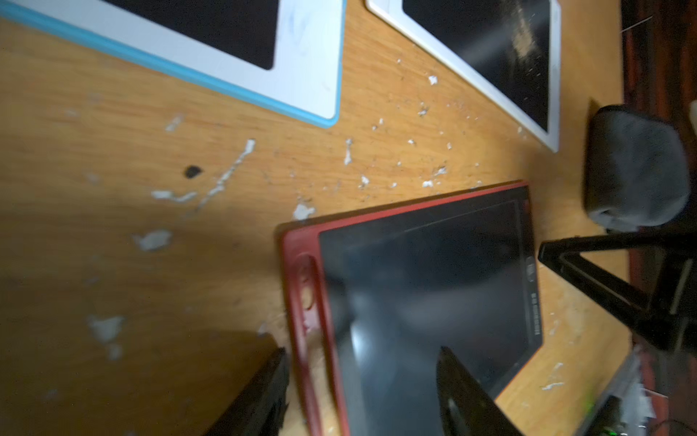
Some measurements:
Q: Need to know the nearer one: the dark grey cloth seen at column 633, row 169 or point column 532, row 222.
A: Point column 532, row 222.
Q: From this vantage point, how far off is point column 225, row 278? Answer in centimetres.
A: 8.7 cm from the camera.
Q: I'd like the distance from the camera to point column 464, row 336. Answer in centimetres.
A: The camera is 16.1 cm from point column 464, row 336.
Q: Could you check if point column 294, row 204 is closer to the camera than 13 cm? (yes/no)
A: yes
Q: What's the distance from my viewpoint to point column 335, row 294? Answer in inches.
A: Maybe 4.3 in.
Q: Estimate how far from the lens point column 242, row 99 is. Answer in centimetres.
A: The depth is 9.0 cm.
